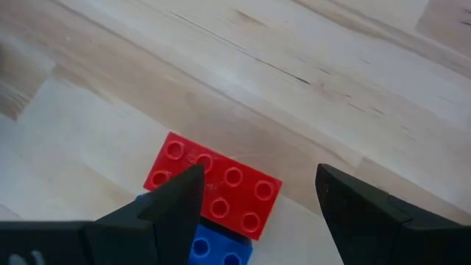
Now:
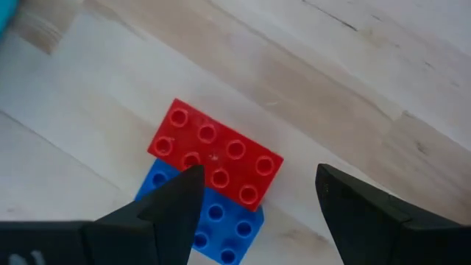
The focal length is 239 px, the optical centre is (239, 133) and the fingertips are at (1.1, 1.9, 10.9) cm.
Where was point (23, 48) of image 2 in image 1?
out of view
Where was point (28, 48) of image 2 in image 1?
out of view
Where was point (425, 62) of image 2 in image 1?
[374, 108]
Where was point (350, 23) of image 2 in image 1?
[302, 77]
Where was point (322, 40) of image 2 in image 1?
[279, 95]
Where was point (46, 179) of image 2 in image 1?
out of view
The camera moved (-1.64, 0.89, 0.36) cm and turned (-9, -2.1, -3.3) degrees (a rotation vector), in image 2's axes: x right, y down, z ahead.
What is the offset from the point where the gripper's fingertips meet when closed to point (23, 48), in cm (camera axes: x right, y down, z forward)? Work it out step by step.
Match in image 1: out of view, so can't triangulate
Depth ≈ 14.2 cm
Right of the camera ≈ -13.0 cm
Down from the camera ≈ -5.2 cm
Offset = (right, down, depth) − fingertips = (-13.0, -5.2, 14.2) − (1.1, 1.9, 10.9) = (-14.1, -7.1, 3.3) cm
If I closed now, would that point be between the fingertips? no
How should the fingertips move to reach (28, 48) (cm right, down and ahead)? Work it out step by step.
Match in image 1: out of view, so can't triangulate
Depth ≈ 14.2 cm
Right of the camera ≈ -12.8 cm
Down from the camera ≈ -5.2 cm
Offset = (right, down, depth) − fingertips = (-12.8, -5.2, 14.2) − (1.1, 1.9, 10.9) = (-13.9, -7.1, 3.3) cm
If I closed now, would that point be between the fingertips? no
